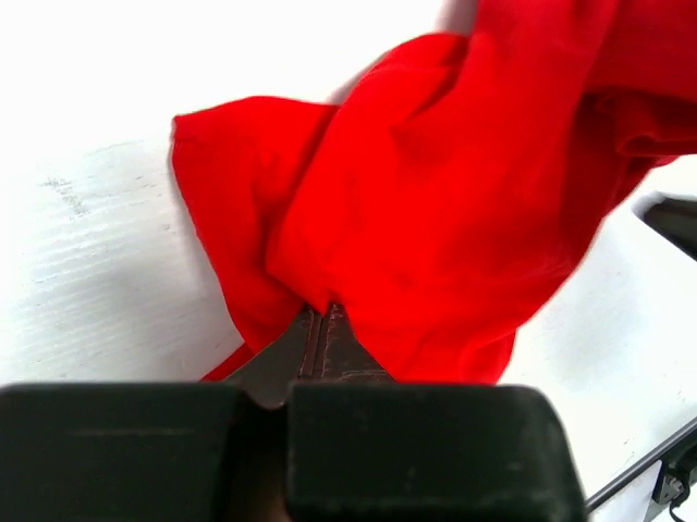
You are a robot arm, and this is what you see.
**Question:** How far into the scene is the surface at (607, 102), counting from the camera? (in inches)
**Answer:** 6.9

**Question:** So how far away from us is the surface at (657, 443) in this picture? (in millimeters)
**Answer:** 430

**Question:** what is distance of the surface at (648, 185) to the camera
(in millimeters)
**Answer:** 281

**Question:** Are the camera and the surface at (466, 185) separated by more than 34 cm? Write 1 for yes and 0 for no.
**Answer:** 0

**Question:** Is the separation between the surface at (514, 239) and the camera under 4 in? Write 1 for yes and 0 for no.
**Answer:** 0

